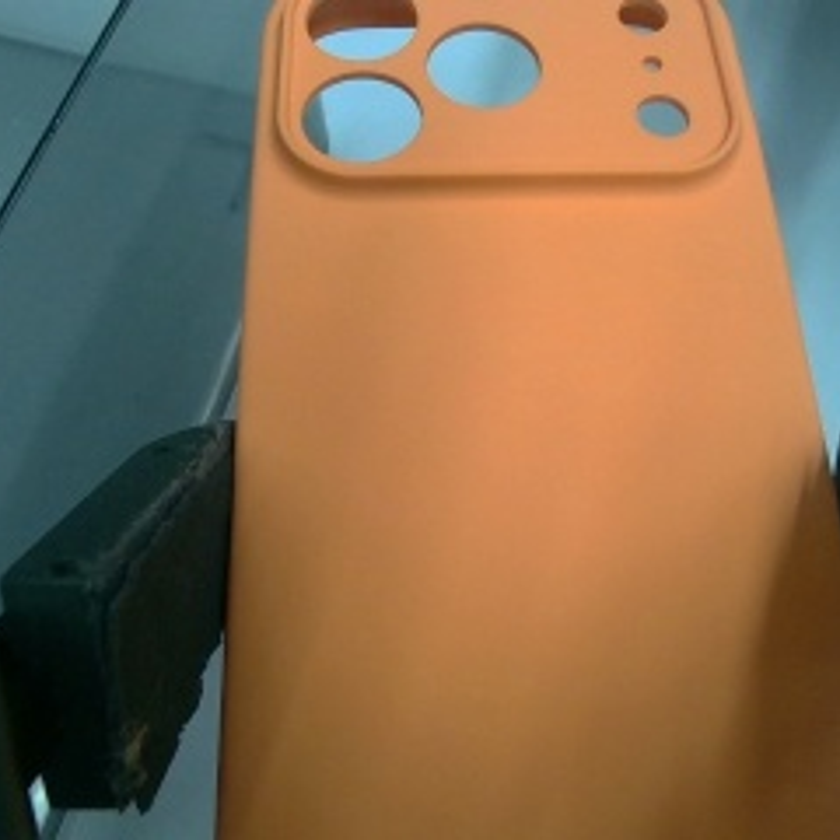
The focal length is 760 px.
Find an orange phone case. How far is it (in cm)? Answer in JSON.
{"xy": [544, 624], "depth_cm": 8.0}
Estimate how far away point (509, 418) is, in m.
0.086
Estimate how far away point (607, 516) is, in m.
0.083
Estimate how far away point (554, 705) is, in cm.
7.7
